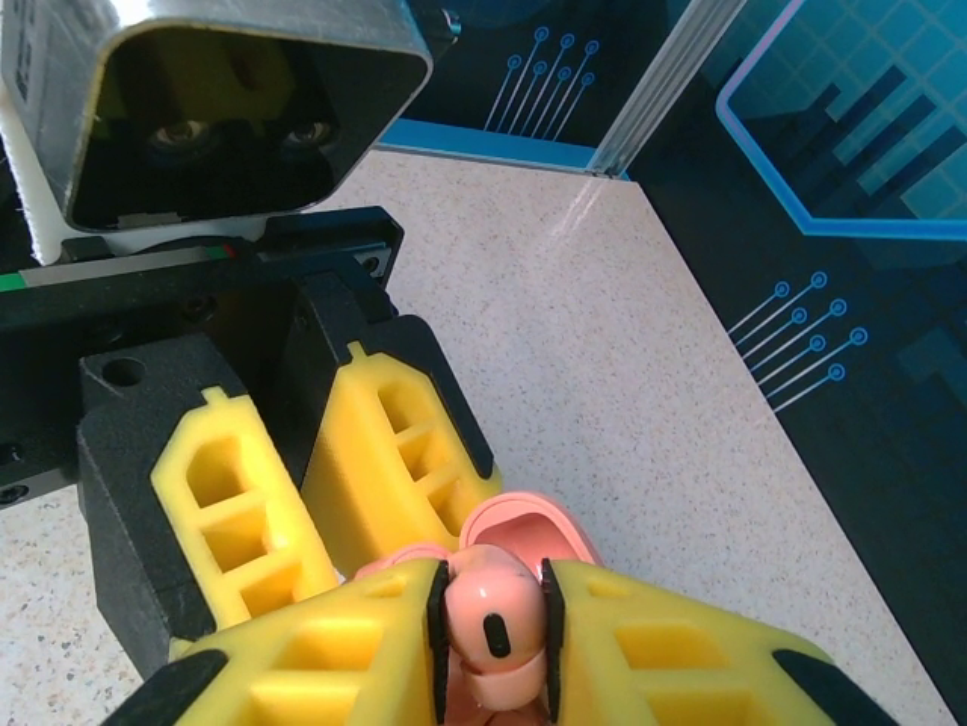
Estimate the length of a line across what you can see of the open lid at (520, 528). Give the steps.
True size ~ 2.2 cm
Edges: (473, 510), (597, 558)
Size in pixels = sqrt((597 - 473)**2 + (558 - 510)**2) = 133 px
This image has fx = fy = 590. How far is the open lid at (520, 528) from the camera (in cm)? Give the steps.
Depth = focal length * true size / size in pixels = 590 * 2.2 / 133 = 9.8 cm
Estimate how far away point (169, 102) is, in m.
0.066
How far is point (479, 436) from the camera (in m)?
0.129
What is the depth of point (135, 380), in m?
0.099
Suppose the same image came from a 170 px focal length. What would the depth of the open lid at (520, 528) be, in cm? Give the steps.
Depth = focal length * true size / size in pixels = 170 * 2.2 / 133 = 2.8 cm
